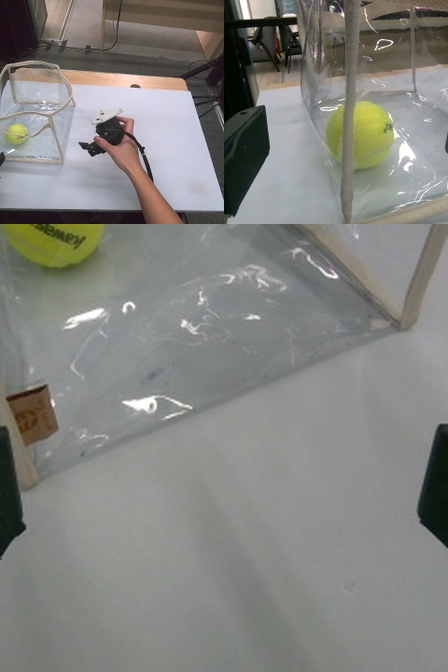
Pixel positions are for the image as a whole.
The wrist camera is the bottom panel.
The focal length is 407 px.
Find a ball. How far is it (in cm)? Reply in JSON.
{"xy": [54, 245], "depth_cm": 25.0}
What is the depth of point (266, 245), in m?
0.296
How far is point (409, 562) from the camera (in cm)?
18.5
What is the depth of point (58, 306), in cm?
26.9
